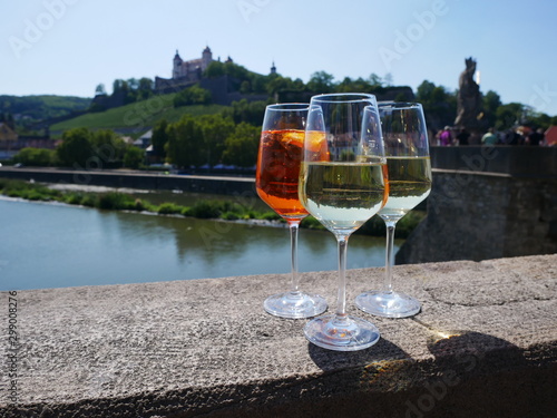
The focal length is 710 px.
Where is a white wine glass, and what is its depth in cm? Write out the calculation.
Location: (342, 196)
Opposite edges: (342, 350), (344, 94)
Size in the image = sqrt((344 - 342)**2 + (350 - 94)**2) = 256 px
Real size ~ 22.0 cm
Distance = focal length * real size / size in the image = 710 * 22.0 / 256 = 61.0 cm
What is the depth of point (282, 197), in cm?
61.9
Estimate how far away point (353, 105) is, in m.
0.608
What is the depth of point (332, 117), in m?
0.608
